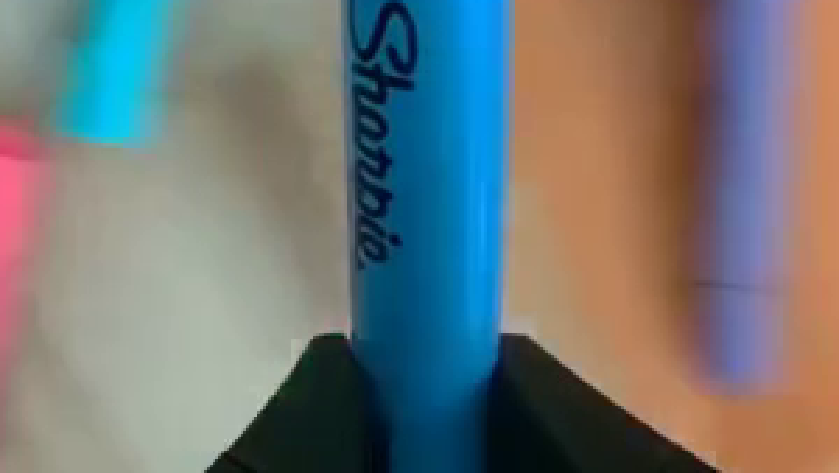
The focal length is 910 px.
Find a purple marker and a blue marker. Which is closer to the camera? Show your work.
Purple marker: at (748, 127), depth ≈ 21.8 cm
Blue marker: at (418, 99), depth ≈ 8.9 cm
Depths: 8.9 < 21.8
Closer to the camera: blue marker
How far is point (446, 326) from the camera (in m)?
0.09
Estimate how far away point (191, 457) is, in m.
0.23
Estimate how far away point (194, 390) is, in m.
0.22
